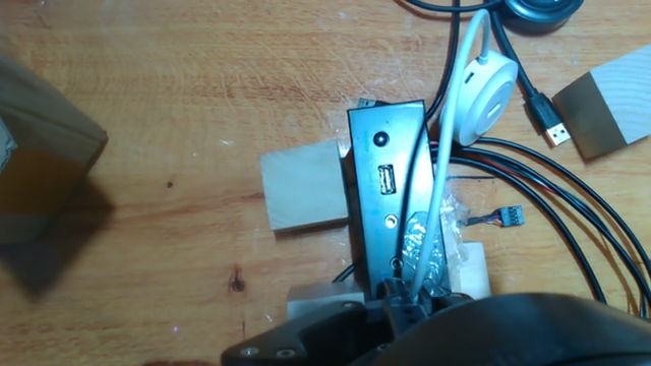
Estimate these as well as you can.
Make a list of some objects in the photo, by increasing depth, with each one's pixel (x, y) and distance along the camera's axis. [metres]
1. wooden block: [302, 300]; 0.263 m
2. wooden block: [605, 110]; 0.276 m
3. wooden block: [303, 186]; 0.277 m
4. cardboard box: [48, 145]; 0.283 m
5. black USB cable: [539, 106]; 0.315 m

